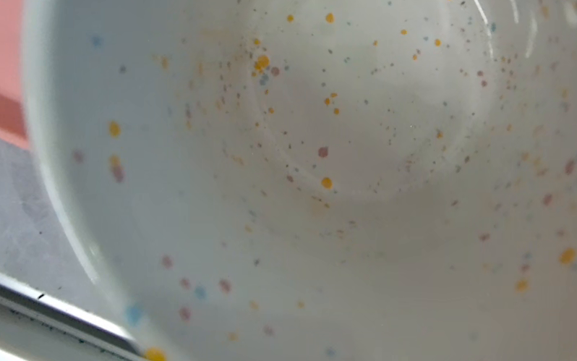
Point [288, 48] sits 14 cm from the camera.
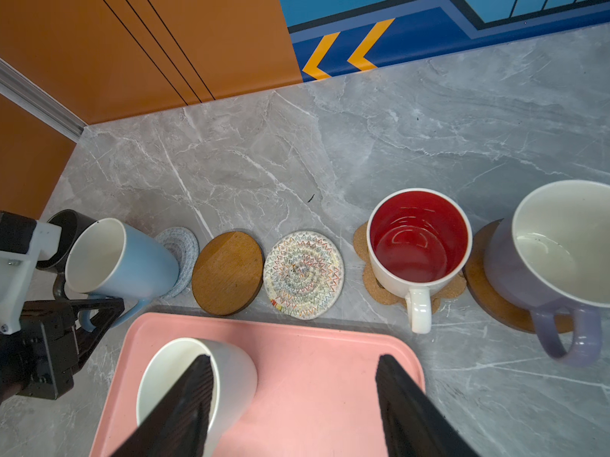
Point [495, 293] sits 26 cm from the camera.
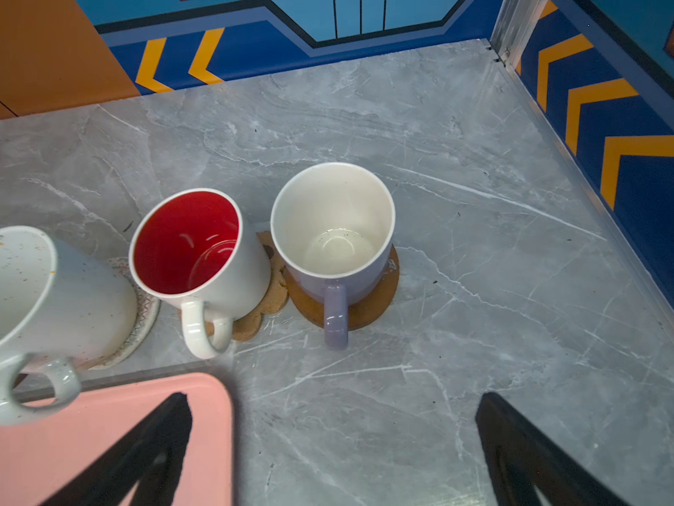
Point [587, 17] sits 33 cm from the camera.
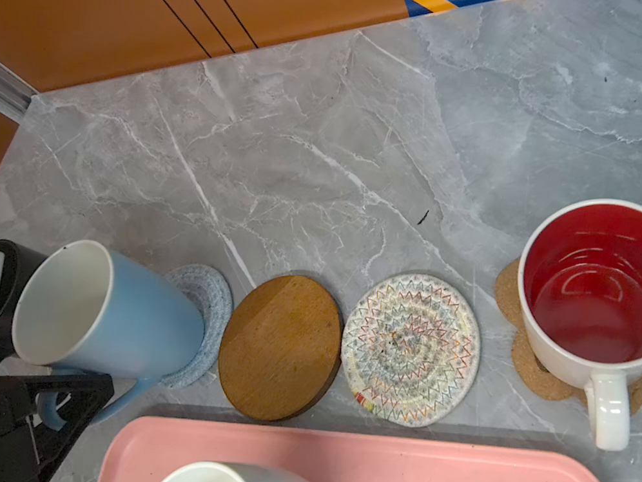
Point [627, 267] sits 24 cm from the camera.
